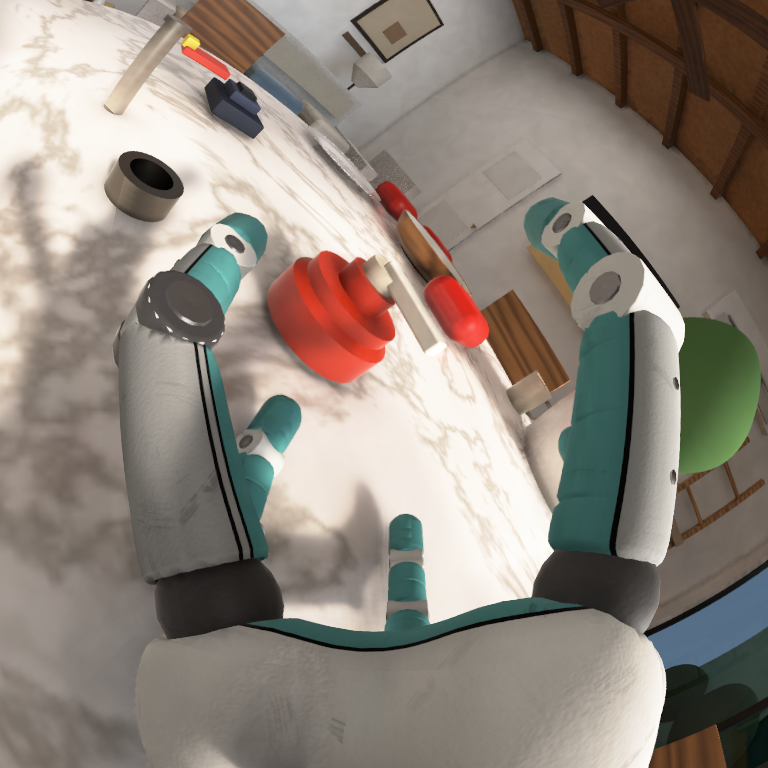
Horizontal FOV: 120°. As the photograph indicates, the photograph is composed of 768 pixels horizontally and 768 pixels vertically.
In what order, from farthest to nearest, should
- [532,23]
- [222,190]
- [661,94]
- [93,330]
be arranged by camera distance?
1. [532,23]
2. [661,94]
3. [222,190]
4. [93,330]

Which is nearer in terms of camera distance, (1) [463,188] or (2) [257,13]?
(2) [257,13]

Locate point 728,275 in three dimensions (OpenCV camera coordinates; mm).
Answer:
(3139, -989, 2174)

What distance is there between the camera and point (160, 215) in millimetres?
168

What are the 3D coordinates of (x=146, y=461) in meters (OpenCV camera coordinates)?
(-0.032, 0.011, 0.042)

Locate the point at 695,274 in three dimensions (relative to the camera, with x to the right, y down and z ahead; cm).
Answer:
(281.2, -98.9, 235.4)

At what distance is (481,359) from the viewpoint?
83.2 centimetres

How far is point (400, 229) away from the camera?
743mm

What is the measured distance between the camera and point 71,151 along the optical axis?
0.126 m

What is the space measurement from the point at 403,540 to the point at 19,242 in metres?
0.226

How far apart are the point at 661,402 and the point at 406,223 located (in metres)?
0.763

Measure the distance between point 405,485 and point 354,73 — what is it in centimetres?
377.6

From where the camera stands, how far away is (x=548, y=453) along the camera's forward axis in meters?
0.606

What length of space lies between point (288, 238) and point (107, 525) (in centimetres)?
28.9

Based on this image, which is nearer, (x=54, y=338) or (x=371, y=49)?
(x=54, y=338)

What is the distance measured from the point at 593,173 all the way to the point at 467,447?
12.548 feet

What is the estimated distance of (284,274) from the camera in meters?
0.220

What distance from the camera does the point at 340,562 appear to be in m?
0.156

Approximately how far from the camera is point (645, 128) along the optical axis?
2490 millimetres

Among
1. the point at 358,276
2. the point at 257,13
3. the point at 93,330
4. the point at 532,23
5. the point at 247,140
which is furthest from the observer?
the point at 532,23

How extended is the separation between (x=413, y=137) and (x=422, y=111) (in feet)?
1.522

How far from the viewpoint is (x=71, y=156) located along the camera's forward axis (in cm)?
12.6

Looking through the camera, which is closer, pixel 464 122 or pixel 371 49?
pixel 371 49
